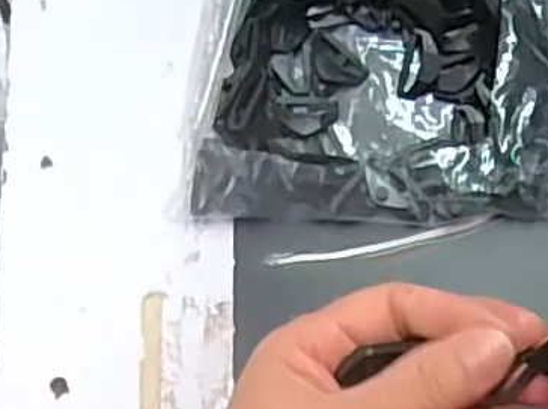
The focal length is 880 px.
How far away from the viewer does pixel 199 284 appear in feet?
1.33

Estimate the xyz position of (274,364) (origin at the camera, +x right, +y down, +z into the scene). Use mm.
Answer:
(0, 50, 271)

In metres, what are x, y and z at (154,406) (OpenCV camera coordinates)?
(-0.053, 0.091, 0.396)

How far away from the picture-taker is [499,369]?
254 millimetres

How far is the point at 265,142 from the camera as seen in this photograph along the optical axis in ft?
1.32

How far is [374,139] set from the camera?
1.310ft

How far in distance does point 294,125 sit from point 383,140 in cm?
4.1

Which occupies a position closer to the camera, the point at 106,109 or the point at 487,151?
the point at 487,151

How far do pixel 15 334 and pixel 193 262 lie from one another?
87mm

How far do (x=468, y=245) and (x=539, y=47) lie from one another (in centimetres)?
9.3

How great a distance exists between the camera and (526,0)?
0.38 m

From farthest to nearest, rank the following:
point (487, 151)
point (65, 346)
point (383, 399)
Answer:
1. point (65, 346)
2. point (487, 151)
3. point (383, 399)

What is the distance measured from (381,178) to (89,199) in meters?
0.14

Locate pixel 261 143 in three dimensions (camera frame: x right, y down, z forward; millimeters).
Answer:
(-5, -27, 401)

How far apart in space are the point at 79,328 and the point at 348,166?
0.14 meters

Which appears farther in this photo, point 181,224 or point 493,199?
point 181,224

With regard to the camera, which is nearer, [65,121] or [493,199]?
[493,199]

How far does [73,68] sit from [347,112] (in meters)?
0.13

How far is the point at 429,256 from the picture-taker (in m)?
0.39

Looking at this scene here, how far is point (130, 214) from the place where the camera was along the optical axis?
41.5 centimetres

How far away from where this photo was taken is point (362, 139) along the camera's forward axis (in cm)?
40.1

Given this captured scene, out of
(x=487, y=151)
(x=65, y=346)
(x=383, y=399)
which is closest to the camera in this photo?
(x=383, y=399)

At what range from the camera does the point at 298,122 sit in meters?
0.41
